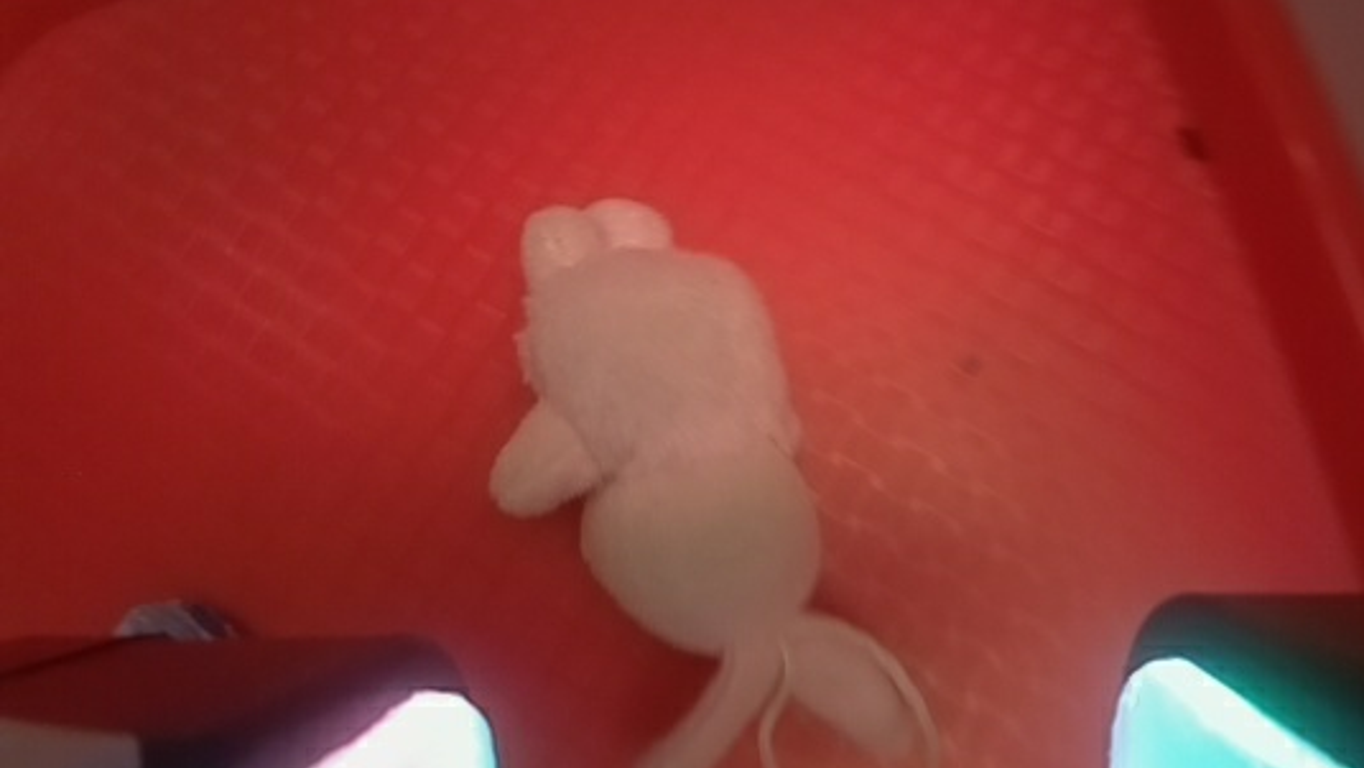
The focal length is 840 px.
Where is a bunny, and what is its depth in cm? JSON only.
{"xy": [666, 435], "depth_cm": 12.2}
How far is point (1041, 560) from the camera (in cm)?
15.3
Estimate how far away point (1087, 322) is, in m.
0.16
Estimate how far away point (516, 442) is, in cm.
12.5
